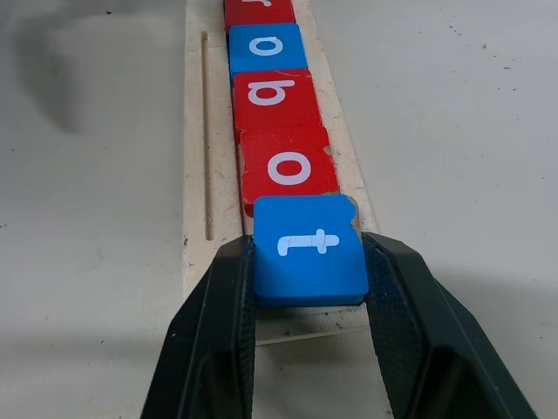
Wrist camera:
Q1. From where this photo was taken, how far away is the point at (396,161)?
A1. 4.8 in

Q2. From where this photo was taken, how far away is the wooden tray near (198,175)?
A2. 4.6 in

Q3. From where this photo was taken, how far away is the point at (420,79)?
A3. 5.6 in

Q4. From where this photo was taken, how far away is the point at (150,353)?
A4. 3.6 in

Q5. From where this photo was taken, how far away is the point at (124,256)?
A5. 4.2 in

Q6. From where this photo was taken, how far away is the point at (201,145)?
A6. 4.8 in

